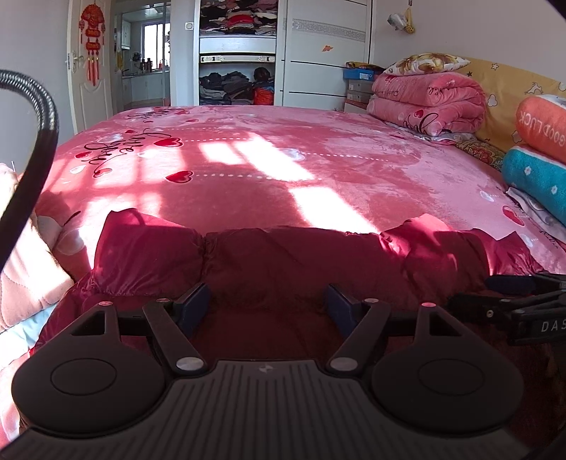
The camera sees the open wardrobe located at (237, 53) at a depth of 1.91 m.
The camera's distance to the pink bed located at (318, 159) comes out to 0.64 m.
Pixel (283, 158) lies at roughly 0.62 m from the camera.
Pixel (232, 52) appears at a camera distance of 1.89 m.
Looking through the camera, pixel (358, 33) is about 1.91 m away.
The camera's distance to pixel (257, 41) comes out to 1.87 m.
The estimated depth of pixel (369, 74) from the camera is 1.80 m.
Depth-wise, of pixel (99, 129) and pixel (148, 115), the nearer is pixel (99, 129).
